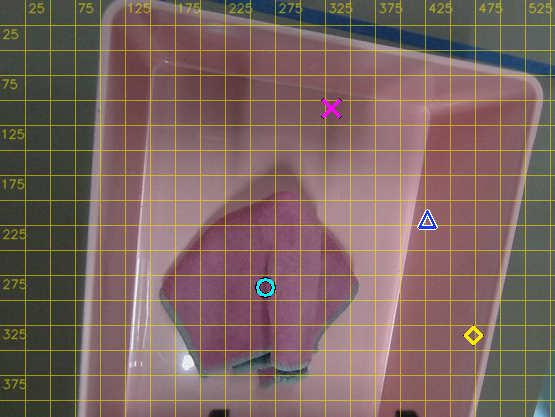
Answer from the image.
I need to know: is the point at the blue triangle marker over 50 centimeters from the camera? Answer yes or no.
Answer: No
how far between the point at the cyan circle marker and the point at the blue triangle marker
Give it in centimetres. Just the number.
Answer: 14.2
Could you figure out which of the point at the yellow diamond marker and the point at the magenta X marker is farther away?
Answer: point at the magenta X marker
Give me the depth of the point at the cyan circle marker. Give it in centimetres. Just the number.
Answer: 29.4
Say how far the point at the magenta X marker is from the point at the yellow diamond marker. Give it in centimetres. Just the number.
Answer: 19.1
